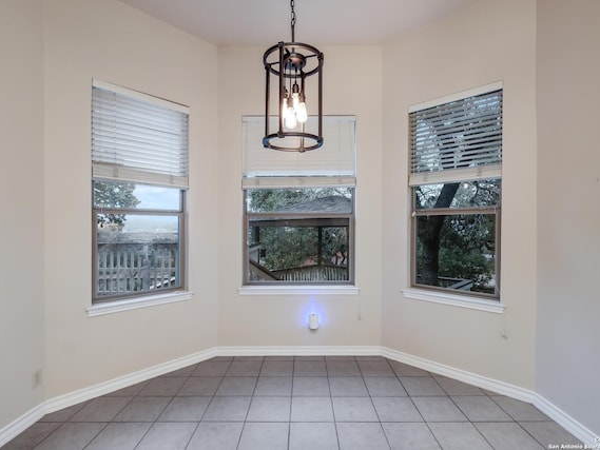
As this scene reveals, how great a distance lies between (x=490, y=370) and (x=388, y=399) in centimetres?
93

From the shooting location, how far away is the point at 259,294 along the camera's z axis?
329 centimetres

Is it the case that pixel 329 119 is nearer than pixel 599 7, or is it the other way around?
pixel 599 7

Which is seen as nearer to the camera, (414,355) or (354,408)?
(354,408)

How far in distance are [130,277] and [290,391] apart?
175 centimetres

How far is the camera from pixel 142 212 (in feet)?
9.33

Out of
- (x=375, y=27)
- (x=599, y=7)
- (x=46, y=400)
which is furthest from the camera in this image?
(x=375, y=27)

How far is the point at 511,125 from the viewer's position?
246 centimetres

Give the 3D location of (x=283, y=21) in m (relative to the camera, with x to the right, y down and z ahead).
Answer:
(-0.15, -1.88, 2.82)

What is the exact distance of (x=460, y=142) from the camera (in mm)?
2753

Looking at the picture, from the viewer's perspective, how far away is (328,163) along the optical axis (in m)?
3.27

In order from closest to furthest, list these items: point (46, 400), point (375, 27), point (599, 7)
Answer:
1. point (599, 7)
2. point (46, 400)
3. point (375, 27)

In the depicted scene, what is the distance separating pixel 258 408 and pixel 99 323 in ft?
4.84

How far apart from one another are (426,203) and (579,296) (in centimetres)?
135

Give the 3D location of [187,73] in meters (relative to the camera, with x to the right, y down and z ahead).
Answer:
(-1.12, -1.51, 3.04)

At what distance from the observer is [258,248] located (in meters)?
3.38

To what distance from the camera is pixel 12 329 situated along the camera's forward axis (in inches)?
79.7

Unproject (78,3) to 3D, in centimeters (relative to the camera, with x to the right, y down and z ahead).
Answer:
(-174, -174, 241)

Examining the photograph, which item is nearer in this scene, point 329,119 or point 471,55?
point 471,55

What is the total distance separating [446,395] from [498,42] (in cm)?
294

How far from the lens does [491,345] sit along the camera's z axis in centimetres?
257

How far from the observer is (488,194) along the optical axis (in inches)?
104

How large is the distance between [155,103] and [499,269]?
3.39m
